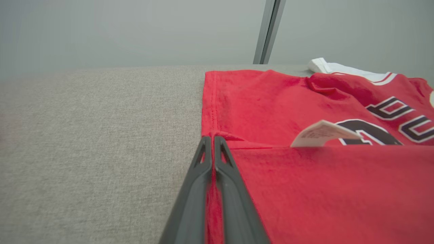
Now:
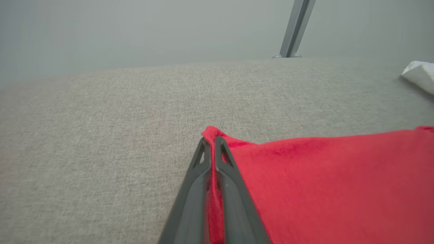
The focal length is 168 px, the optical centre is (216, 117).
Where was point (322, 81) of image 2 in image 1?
hidden
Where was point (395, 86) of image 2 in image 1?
hidden
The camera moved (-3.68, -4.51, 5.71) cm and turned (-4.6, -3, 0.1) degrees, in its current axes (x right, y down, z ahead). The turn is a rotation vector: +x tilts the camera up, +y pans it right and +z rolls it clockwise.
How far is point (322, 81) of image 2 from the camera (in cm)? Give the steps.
Match in image 1: hidden, so can't triangulate
Estimated depth ≈ 20.3 cm
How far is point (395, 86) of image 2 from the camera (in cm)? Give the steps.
Match in image 1: hidden, so can't triangulate
Estimated depth ≈ 20.1 cm
